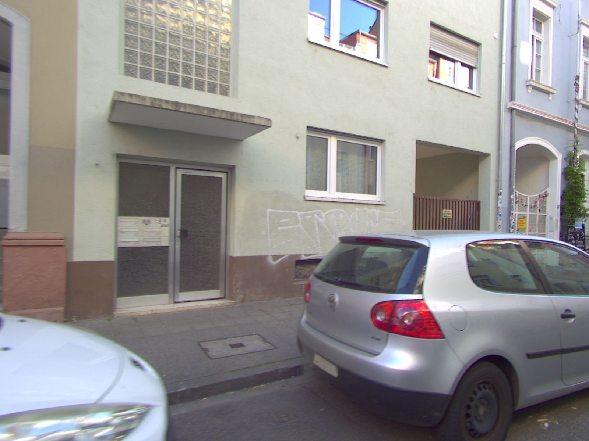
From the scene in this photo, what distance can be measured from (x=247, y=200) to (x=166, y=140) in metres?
1.53

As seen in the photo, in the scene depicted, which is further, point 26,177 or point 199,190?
point 199,190

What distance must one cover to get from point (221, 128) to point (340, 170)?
2.95m

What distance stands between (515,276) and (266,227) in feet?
13.0

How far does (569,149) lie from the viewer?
38.1 ft

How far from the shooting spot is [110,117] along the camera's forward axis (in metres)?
4.87

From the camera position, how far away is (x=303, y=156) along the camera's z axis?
22.2 ft

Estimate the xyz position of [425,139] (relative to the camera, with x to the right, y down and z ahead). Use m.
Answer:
(3.00, -1.78, 8.42)

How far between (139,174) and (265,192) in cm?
201

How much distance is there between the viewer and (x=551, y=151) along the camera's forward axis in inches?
448

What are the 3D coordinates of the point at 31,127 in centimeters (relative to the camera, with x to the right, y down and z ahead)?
(-326, -111, 440)

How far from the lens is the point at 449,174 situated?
10846mm

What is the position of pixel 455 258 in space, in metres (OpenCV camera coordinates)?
(1.16, 0.26, 2.65)

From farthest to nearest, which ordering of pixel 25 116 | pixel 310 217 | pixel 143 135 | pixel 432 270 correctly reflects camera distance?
pixel 310 217
pixel 143 135
pixel 25 116
pixel 432 270

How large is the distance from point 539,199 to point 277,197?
980 centimetres

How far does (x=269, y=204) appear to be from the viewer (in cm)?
619

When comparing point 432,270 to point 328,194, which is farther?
point 328,194

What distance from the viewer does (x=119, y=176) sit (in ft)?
17.2

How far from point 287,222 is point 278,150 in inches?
48.4

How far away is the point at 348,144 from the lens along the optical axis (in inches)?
303

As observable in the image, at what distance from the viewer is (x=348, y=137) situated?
7325 millimetres

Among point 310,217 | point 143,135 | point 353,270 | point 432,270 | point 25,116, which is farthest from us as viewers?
point 310,217

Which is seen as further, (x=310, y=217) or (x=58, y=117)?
(x=310, y=217)
